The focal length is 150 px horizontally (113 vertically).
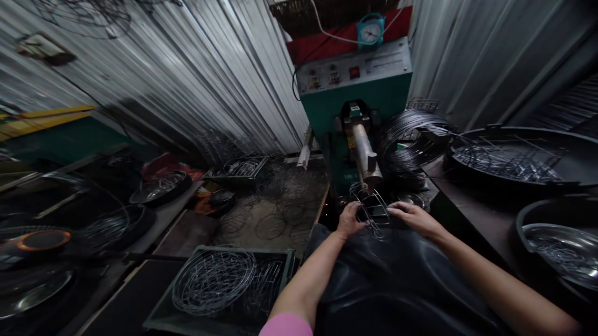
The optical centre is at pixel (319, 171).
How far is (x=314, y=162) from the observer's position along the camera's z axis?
1325mm

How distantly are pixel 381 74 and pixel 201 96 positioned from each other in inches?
51.89

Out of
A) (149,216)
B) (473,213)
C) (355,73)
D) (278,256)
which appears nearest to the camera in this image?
(355,73)

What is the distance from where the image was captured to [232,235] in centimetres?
120.3

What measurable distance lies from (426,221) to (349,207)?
0.21m

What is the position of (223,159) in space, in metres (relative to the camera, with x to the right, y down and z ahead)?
(-0.953, -0.152, 1.463)

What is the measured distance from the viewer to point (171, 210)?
1.15 m

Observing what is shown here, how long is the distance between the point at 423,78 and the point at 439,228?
1214 millimetres

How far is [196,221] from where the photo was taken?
3.834ft

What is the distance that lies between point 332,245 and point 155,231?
1.31 m

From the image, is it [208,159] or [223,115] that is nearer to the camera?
[223,115]

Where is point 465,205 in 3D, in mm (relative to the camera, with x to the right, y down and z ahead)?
(540, 169, 549)

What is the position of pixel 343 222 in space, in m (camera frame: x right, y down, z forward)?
(0.072, 0.208, 0.445)

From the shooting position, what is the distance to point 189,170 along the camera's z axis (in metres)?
1.65

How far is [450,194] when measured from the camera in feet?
1.96

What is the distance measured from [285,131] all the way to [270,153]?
0.37m

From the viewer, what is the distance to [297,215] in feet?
3.72

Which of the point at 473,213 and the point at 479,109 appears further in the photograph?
the point at 479,109

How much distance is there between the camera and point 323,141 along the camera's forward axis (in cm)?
66.5

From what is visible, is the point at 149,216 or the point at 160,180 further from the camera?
the point at 160,180

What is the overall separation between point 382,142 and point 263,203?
129.5 cm

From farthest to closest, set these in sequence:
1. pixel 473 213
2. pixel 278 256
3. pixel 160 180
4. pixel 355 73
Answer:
1. pixel 160 180
2. pixel 278 256
3. pixel 473 213
4. pixel 355 73

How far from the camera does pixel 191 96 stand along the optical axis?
1.11 meters
